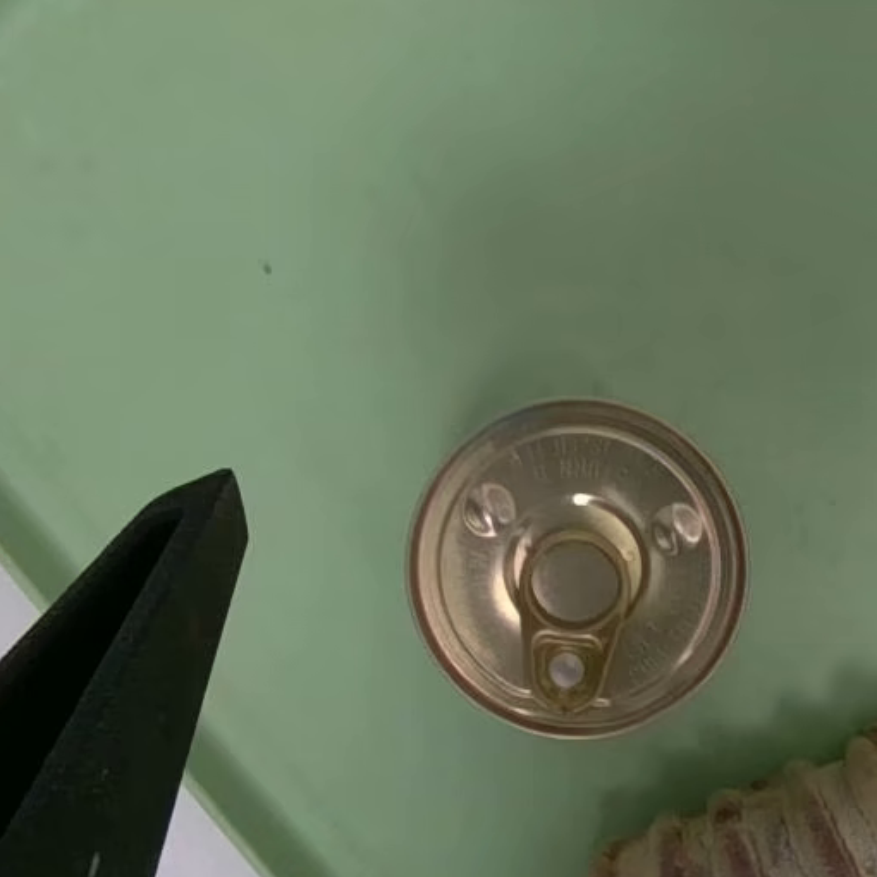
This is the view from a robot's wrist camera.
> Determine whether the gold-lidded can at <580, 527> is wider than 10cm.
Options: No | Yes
No
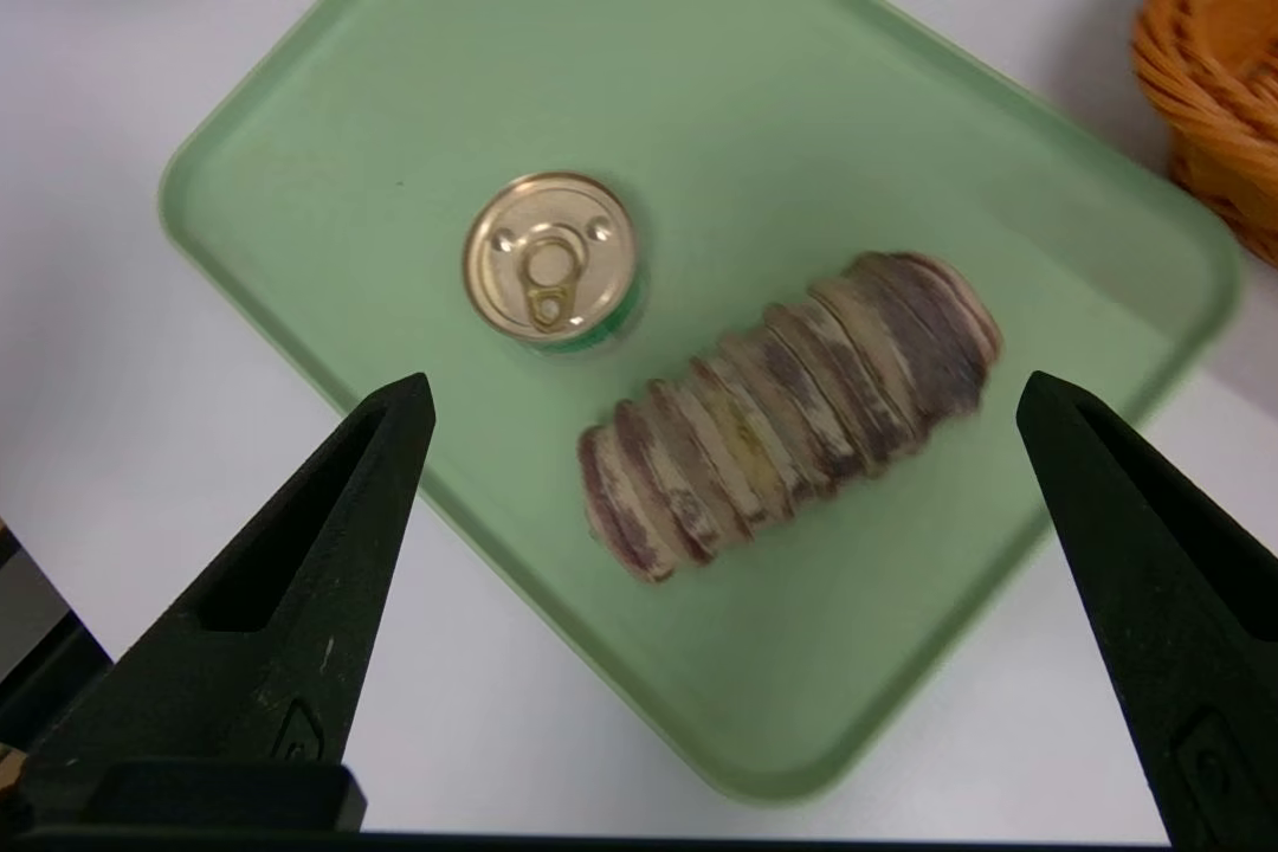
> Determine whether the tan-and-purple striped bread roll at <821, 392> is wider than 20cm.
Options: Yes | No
No
